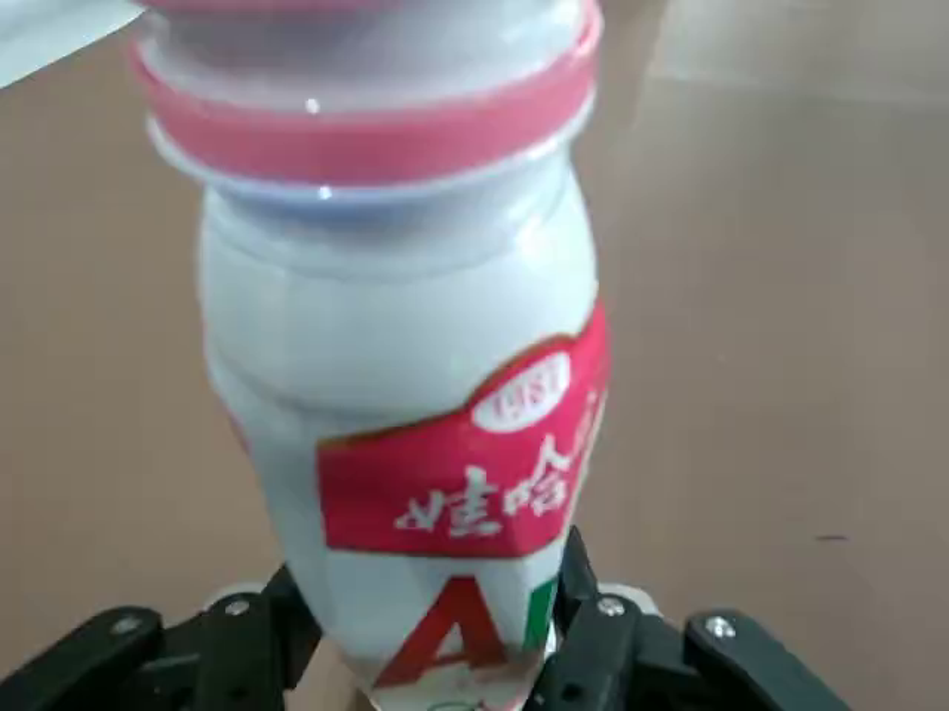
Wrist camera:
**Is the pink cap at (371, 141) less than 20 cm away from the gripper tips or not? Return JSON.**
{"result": true}

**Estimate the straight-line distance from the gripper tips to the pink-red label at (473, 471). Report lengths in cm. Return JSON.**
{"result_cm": 10.0}

